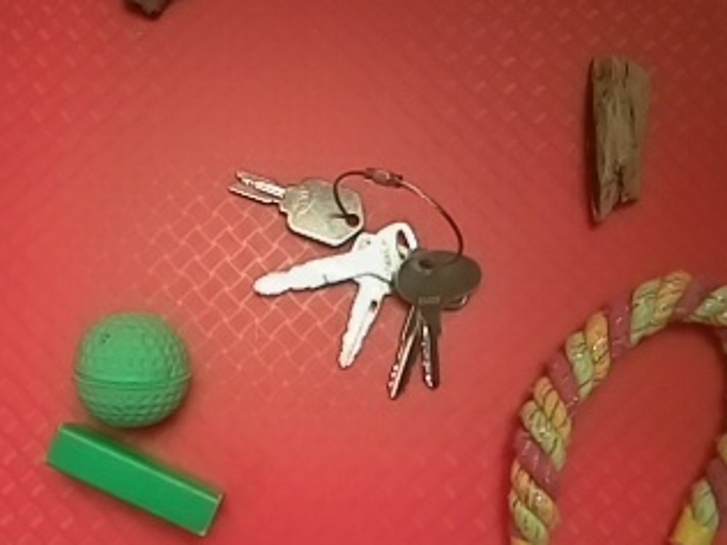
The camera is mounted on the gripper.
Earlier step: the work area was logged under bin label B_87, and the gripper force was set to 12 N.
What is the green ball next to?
It is next to a green rectangular block.
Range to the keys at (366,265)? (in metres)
0.326 m.
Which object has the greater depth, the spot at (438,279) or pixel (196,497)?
The spot at (438,279).
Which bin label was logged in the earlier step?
The bin label logged was B_87.
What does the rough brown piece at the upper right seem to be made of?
It seems to be made of wood.
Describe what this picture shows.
A bunch of keys on a wire ring lies on a red textured surface, with a green ball, a green block, pieces of wood and a multicoloured rope around it.
